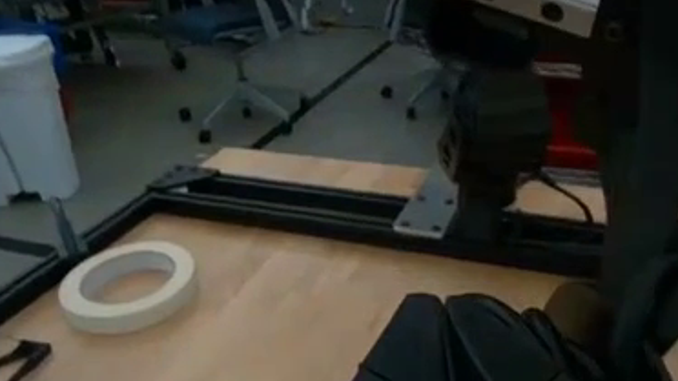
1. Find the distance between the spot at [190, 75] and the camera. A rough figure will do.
~3.93 metres.
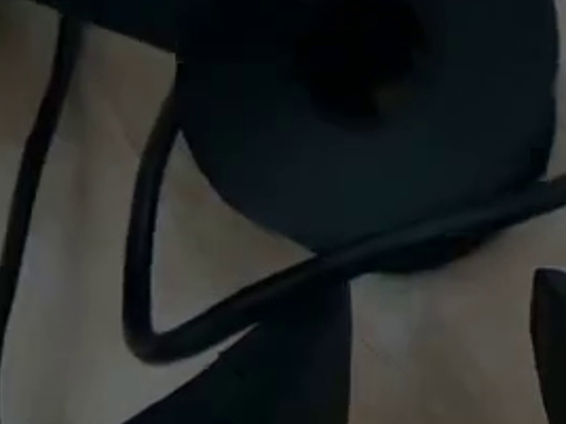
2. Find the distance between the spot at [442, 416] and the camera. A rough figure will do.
~0.13 metres.
